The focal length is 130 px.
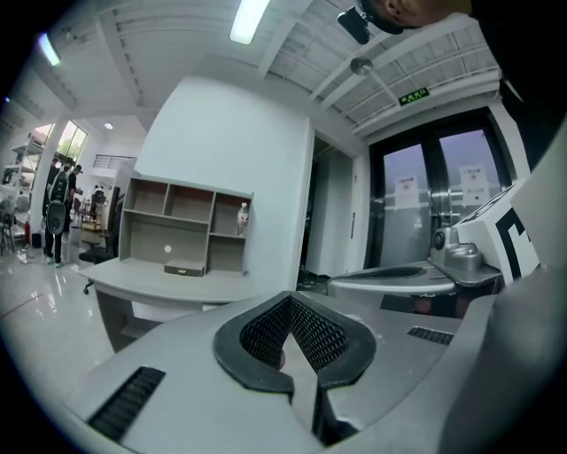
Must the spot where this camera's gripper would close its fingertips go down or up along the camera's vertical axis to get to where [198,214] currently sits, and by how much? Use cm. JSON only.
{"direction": "up", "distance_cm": 12.9}

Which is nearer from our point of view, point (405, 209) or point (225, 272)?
point (225, 272)

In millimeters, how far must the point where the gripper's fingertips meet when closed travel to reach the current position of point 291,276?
1118

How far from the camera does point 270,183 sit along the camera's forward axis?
41.24 inches

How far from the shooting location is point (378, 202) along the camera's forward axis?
1711 millimetres

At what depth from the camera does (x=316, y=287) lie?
6.035ft

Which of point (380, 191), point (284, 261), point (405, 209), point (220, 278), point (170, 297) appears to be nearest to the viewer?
point (170, 297)

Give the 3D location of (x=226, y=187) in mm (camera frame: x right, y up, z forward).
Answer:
(-427, 270, 888)

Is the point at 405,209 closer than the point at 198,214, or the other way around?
the point at 198,214

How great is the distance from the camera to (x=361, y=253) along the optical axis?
1.59 metres

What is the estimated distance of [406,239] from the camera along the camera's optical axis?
1373 millimetres

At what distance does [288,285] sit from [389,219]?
1.59 meters

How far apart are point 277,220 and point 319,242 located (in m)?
1.39

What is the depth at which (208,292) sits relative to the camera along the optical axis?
1.793ft

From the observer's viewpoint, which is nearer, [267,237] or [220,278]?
[220,278]

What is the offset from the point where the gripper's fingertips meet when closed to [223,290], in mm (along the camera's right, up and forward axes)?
(-326, -278, 494)

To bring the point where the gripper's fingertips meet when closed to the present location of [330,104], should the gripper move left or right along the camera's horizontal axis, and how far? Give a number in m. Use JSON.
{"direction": "right", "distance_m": 0.517}

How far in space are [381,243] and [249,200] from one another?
179.9 centimetres

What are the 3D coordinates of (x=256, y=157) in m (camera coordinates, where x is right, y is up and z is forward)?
(-0.236, 0.538, 0.978)

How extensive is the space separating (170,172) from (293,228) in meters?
1.04

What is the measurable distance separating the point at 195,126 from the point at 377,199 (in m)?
2.27

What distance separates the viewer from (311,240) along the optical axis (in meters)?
2.42

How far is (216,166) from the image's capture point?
0.84 m

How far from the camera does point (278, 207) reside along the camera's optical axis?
1.09 m

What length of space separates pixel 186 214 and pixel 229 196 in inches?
12.55

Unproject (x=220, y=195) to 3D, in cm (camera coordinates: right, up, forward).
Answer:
(-44.2, 20.0, 82.9)

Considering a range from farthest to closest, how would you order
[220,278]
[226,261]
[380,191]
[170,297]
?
[380,191] → [226,261] → [220,278] → [170,297]
